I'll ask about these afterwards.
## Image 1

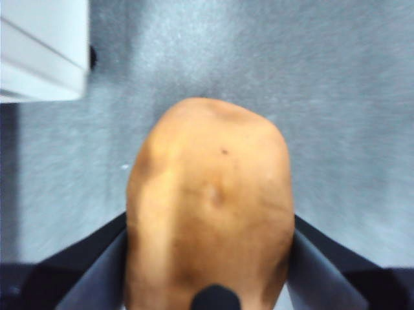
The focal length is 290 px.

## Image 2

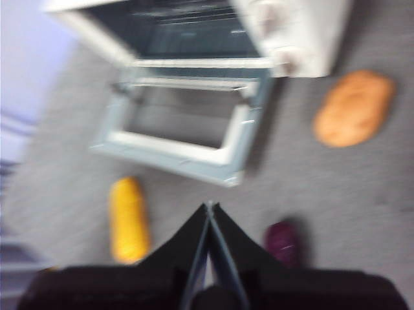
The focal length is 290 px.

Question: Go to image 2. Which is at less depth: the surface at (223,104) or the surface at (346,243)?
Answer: surface at (346,243)

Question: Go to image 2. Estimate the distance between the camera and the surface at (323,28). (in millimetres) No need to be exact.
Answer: 320

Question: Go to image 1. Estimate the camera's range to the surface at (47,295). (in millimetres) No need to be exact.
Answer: 62

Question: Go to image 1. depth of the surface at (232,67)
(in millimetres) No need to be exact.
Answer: 155

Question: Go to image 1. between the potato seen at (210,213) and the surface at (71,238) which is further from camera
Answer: surface at (71,238)

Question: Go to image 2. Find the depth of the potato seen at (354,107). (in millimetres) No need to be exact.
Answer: 309

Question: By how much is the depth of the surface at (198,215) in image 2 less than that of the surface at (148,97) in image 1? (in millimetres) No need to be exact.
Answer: 44

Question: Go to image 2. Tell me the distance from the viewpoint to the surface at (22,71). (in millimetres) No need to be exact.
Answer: 1226

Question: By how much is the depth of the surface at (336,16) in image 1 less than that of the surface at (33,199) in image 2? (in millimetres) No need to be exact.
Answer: 493

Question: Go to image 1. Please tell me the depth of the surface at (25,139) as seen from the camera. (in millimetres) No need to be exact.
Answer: 165

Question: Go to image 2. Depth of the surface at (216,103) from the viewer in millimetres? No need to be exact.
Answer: 469

